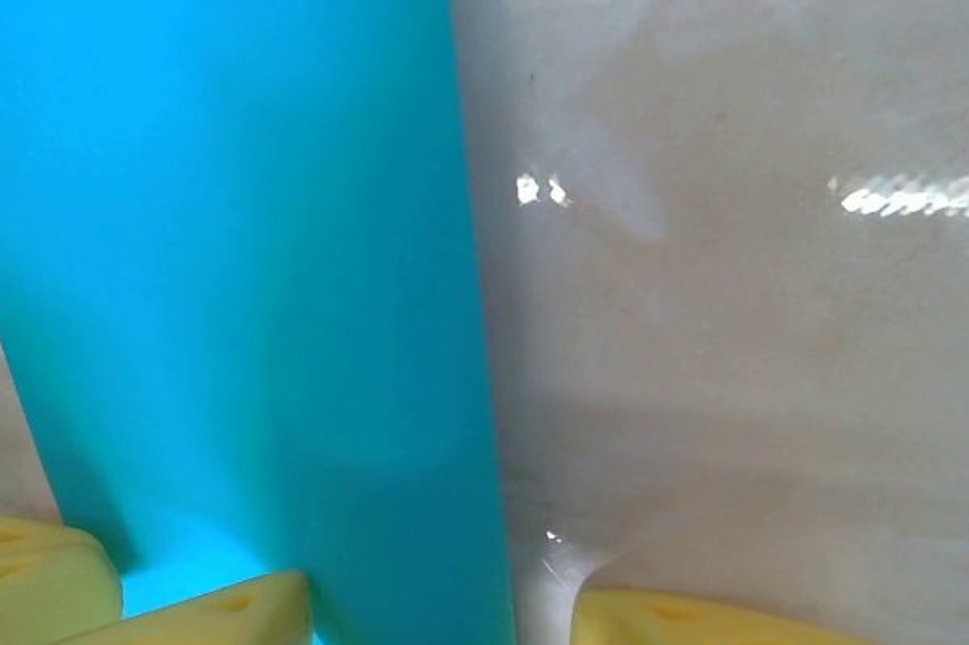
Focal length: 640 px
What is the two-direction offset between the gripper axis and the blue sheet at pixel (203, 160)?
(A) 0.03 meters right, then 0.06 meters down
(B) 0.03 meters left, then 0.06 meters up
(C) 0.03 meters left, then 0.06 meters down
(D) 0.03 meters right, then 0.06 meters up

(B) 0.03 meters left, then 0.06 meters up

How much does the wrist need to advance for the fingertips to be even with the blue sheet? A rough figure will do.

0.01 meters.

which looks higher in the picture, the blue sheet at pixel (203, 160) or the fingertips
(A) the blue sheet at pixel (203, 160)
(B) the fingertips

(A) the blue sheet at pixel (203, 160)

